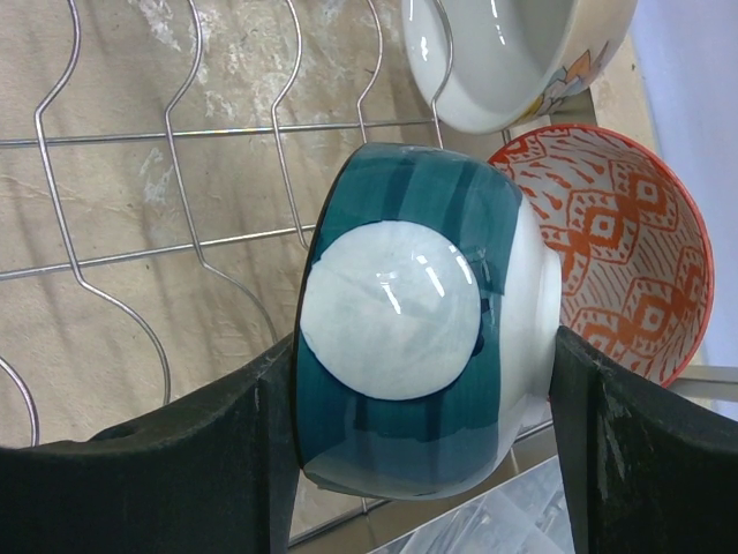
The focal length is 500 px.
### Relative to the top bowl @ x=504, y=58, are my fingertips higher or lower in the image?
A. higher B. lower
B. lower

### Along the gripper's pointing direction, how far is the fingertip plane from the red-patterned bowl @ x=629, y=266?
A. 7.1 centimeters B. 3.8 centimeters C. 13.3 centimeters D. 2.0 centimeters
A. 7.1 centimeters

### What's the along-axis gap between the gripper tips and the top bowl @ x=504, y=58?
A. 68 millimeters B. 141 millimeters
B. 141 millimeters

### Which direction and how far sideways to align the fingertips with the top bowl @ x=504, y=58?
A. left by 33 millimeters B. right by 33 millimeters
B. right by 33 millimeters

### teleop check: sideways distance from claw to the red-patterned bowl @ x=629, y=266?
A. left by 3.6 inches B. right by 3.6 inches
B. right by 3.6 inches

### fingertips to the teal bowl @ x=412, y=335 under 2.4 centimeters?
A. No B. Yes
A. No

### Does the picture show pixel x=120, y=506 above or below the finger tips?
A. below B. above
A. below

